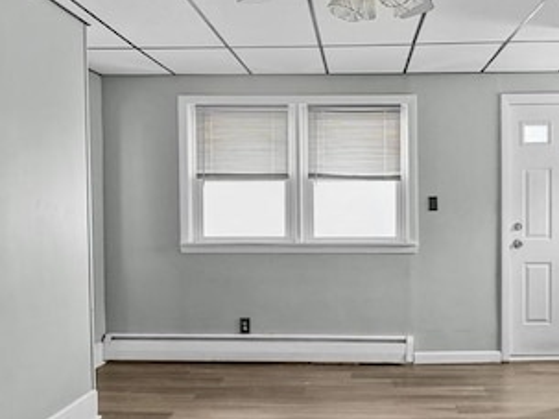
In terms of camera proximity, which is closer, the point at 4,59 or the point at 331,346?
the point at 4,59

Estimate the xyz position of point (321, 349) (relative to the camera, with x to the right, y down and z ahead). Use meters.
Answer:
(0.37, 1.19, 5.24)

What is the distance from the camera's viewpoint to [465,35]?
4001 millimetres

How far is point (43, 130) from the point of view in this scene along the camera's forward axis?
3.50 metres

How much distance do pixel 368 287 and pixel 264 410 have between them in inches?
61.8

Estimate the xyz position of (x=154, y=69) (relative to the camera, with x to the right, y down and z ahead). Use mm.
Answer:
(-991, -1128, 5219)

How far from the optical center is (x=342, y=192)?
5.31 m

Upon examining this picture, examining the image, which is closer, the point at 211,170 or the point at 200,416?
the point at 200,416

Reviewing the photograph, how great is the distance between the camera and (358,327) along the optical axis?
5218 millimetres

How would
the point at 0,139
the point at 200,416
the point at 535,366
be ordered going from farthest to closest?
the point at 535,366
the point at 200,416
the point at 0,139

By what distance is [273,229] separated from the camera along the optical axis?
542 cm

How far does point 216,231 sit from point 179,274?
477mm

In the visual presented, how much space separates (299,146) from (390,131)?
30.6 inches

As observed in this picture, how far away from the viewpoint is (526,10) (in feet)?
11.4

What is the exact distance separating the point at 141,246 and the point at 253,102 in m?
1.57

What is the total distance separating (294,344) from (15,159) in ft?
9.32

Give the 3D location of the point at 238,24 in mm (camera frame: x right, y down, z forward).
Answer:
(-234, -1127, 3899)

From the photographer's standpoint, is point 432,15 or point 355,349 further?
point 355,349

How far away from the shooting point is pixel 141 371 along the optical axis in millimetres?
5148

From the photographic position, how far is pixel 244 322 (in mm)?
5359

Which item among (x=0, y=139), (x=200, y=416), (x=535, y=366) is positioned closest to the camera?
(x=0, y=139)

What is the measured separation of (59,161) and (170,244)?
6.37ft

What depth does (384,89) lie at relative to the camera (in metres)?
5.18
